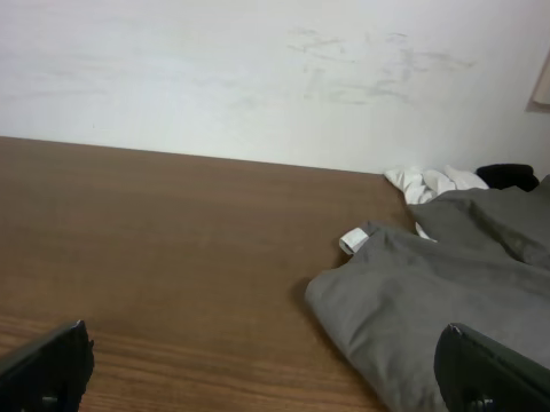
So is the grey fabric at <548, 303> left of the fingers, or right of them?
right
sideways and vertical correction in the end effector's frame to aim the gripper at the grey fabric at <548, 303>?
9.2 inches right and 5.1 inches down
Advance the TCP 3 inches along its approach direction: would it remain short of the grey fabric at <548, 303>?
yes
